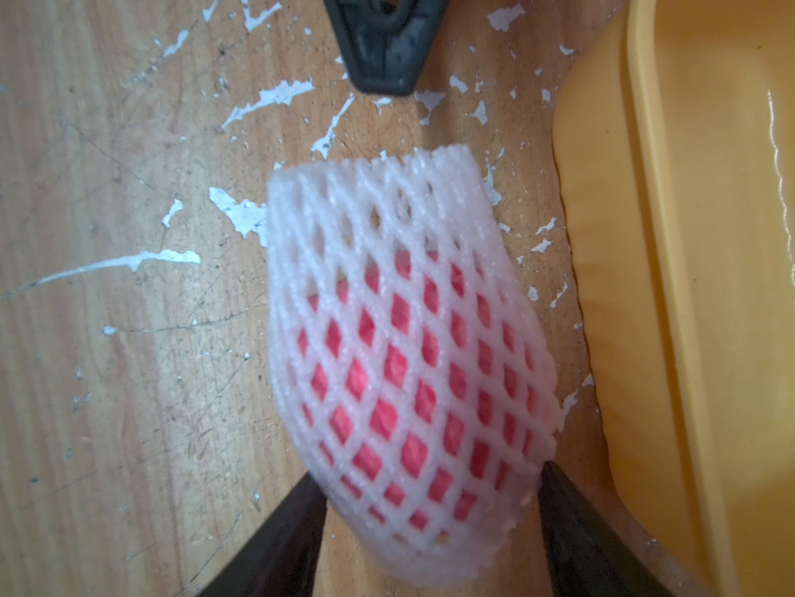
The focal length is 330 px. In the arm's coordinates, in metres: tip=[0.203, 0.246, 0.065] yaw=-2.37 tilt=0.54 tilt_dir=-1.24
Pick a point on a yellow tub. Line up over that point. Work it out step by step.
Yellow tub: pixel (738, 119)
Going straight down, the gripper lands at: (436, 481)
Error right in the picture ≈ 0.183 m
Error up in the picture ≈ 0.141 m
Picture right, in the arm's axes = (cos(yaw), sin(yaw)) = (cos(-2.37), sin(-2.37)) = (-0.717, -0.697)
Picture up, in the arm's axes = (-sin(yaw), cos(yaw)) = (0.697, -0.717)
Move = error right * picture right + error up * picture up = 0.183 * (-0.717, -0.697) + 0.141 * (0.697, -0.717) = (-0.033, -0.229) m
Goal = tip + move = (0.203, 0.246) + (-0.033, -0.229) = (0.170, 0.017) m
Distance to move = sqrt((-0.033)^2 + (-0.229)^2) = 0.231 m
Already lined up (within 0.02 m)? 0.231 >= 0.02, so no
